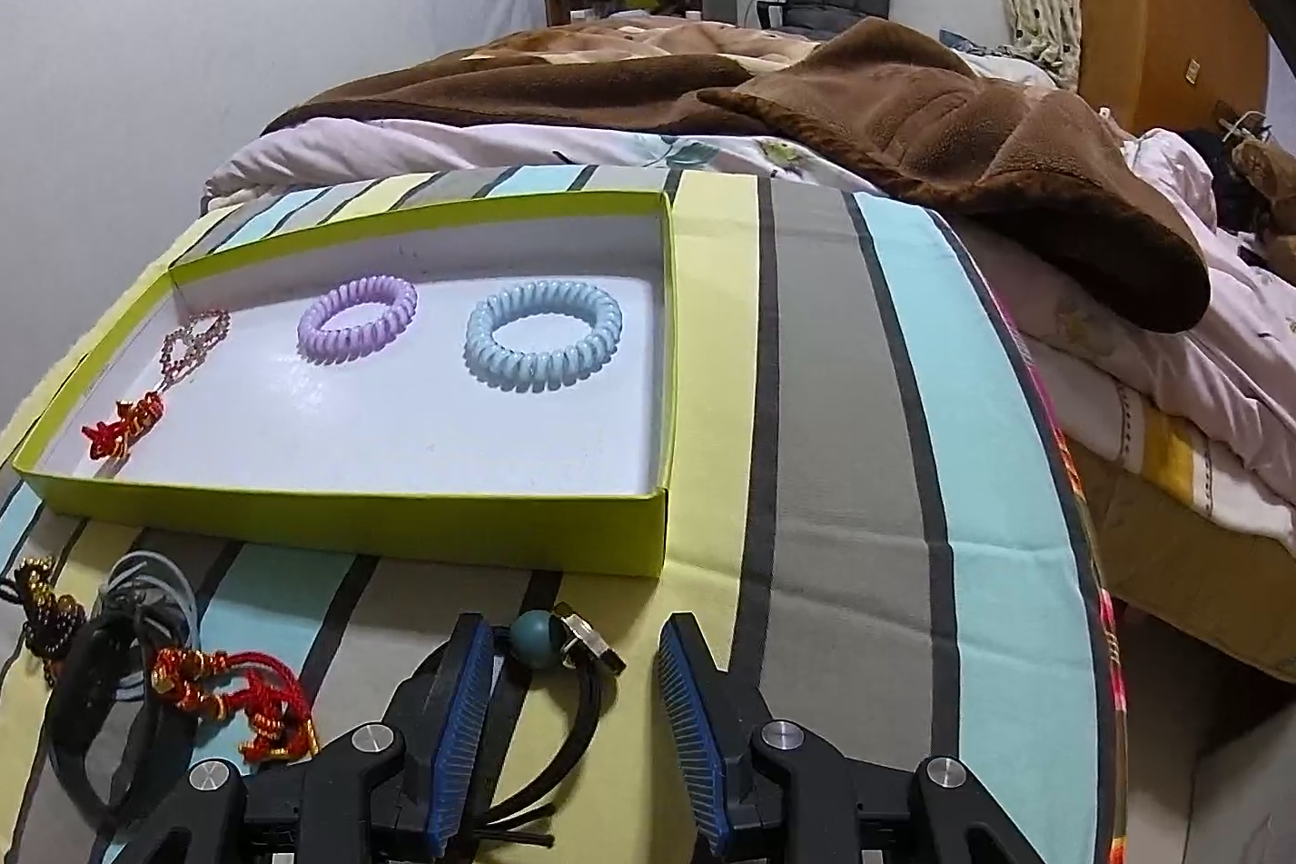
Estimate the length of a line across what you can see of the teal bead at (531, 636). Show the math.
Physical size ≈ 1.3 cm
Edges: (526, 612), (539, 669)
Apparent size = √((539 − 526)² + (669 − 612)²) = 58 px
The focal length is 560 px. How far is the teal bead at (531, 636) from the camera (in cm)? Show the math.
Depth = focal length × physical size ÷ apparent size = 560 × 1.3 ÷ 58 = 12.6 cm
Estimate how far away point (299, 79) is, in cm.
106.7
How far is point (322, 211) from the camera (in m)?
0.31
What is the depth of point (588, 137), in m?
0.43
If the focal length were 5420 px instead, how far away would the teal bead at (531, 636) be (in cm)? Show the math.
Depth = focal length × physical size ÷ apparent size = 5420 × 1.3 ÷ 58 = 121.5 cm
